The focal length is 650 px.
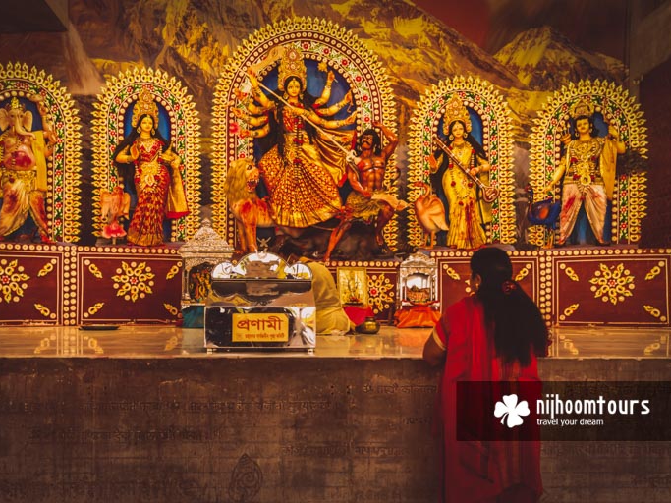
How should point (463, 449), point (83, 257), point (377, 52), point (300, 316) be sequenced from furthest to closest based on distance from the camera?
point (377, 52) → point (83, 257) → point (300, 316) → point (463, 449)

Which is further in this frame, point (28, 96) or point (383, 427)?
point (28, 96)

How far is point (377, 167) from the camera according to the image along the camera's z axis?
8.21 m

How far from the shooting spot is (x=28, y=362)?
3.87 meters

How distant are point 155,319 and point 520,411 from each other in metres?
5.28

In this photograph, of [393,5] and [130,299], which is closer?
[130,299]

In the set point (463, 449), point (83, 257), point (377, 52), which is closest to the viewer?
point (463, 449)

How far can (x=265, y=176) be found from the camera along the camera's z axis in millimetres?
8320

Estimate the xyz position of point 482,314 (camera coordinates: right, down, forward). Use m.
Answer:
(0.76, 0.33, 3.37)

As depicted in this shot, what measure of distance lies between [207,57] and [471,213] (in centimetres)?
405

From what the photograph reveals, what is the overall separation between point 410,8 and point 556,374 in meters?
6.50

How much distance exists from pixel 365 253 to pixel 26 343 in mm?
4431

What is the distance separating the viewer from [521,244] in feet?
27.6

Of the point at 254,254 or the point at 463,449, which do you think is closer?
the point at 463,449

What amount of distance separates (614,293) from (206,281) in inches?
182

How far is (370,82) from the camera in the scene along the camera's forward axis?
8651 millimetres

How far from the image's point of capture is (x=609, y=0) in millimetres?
9090

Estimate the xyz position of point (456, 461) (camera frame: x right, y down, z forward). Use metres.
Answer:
(0.63, 1.09, 3.38)

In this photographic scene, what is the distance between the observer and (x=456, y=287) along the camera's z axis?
26.0ft

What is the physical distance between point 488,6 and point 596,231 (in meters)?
3.57

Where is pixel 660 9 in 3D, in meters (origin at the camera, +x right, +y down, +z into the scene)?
(4.26, -3.17, 8.57)

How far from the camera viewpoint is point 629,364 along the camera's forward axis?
4114 mm

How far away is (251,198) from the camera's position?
7.93 meters
